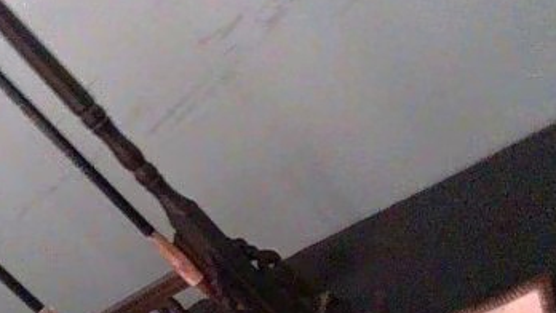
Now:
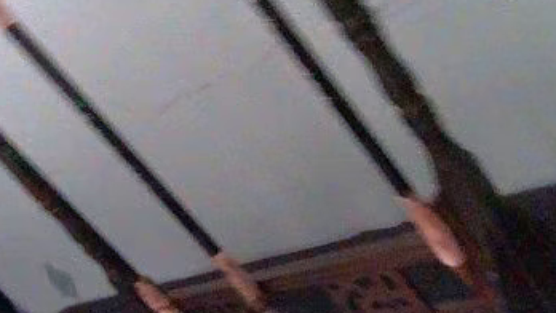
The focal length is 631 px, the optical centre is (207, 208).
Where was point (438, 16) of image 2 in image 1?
[211, 117]
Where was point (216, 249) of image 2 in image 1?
[41, 307]
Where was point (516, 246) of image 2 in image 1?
[237, 266]
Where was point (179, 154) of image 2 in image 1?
[40, 251]
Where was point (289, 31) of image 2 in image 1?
[48, 125]
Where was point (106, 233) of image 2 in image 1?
out of view
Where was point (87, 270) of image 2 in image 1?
out of view
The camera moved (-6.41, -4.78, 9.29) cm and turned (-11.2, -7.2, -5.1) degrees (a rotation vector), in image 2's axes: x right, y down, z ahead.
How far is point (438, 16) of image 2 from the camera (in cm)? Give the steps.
In image 1: (211, 117)
Lens distortion: small
Corrected for the turn = (211, 117) rotated by (11.2, 7.2, 5.1) degrees = (307, -11)
Shift in x = 307 - 438 = -131 px
Pixels from centre = 307 - 207 = 100 px
Depth = (focal length * move right - pixels from centre * move ahead) / shift = (631 * (-6.41) - 100 * 9.29) / (-131) = (-4044.71 - 929) / (-131) = -4973.71 / (-131) = 38.0 cm
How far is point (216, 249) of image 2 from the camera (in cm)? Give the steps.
In image 1: (41, 307)
Lens distortion: small
Corrected for the turn = (41, 307) rotated by (11.2, 7.2, 5.1) degrees = (122, 171)
Shift in x = 122 - 216 = -94 px
Pixels from centre = 122 - 207 = -85 px
Depth = (focal length * move right - pixels from centre * move ahead) / shift = (631 * (-6.41) - (-85) * 9.29) / (-94) = (-4044.71 - (-789.65)) / (-94) = -3255.06 / (-94) = 34.6 cm
